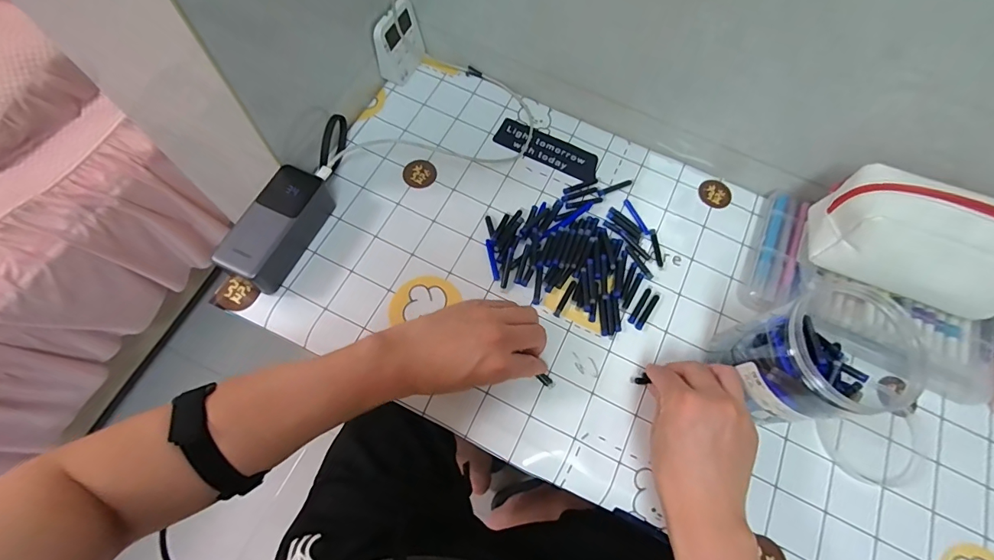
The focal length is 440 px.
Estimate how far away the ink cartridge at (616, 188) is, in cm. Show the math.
Edges: (597, 194), (632, 181)
Physical size ≈ 4.6 cm
Apparent size = √((632 - 597)² + (194 - 181)²) = 37 px
Distance from the camera = focal length · physical size / apparent size = 440 · 4.6 / 37 = 54.7 cm
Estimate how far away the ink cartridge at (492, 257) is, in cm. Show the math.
Edges: (489, 238), (498, 280)
Physical size ≈ 4.8 cm
Apparent size = √((498 - 489)² + (280 - 238)²) = 43 px
Distance from the camera = focal length · physical size / apparent size = 440 · 4.8 / 43 = 49.1 cm
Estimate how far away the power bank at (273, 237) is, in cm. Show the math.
Edges: (314, 175), (241, 276)
Physical size ≈ 13.3 cm
Apparent size = √((314 - 241)² + (276 - 175)²) = 125 px
Distance from the camera = focal length · physical size / apparent size = 440 · 13.3 / 125 = 46.8 cm
